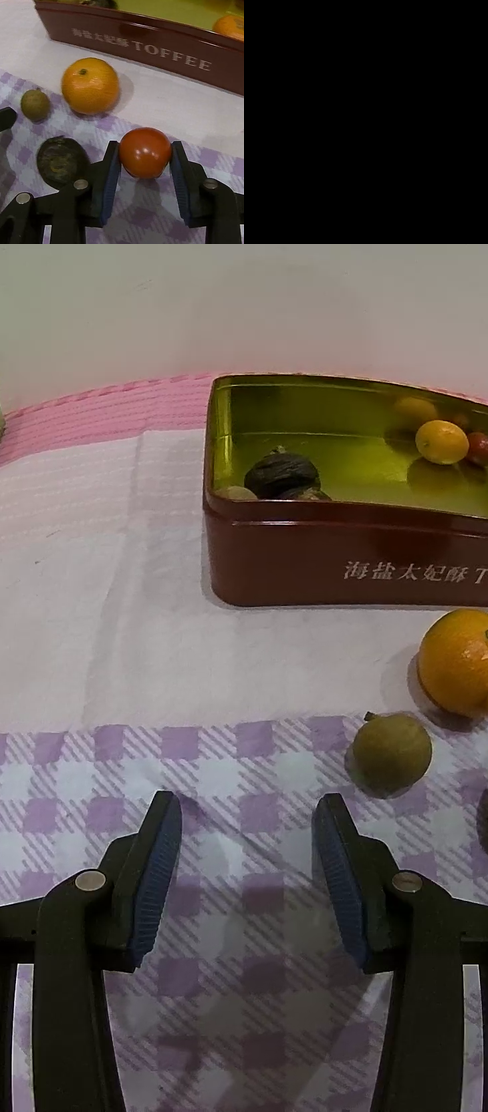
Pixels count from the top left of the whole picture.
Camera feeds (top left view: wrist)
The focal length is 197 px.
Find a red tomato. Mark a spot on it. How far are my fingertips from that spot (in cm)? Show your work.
Where the fingertips would meet: pixel (146, 150), depth: about 12.9 cm
Red tomato: pixel (145, 152), depth: about 10.1 cm
Forward = object depth - fingertip depth = 10.1 - 12.9 = -2.8 cm
Right of the fingertips: about -0.1 cm
Down from the fingertips: about -0.7 cm
Straight-line distance = sqrt(forward^2 + right^2 + down^2) = sqrt((-2.8)^2 + (-0.1)^2 + (-0.7)^2) = 2.9 cm
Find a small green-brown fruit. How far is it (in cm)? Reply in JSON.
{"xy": [35, 104], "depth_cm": 13.0}
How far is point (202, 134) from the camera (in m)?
0.132
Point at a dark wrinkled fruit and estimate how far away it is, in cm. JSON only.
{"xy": [61, 160], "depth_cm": 10.6}
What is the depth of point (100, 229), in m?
0.104
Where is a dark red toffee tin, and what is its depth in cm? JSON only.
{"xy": [240, 71], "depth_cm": 12.5}
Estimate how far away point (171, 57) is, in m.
0.143
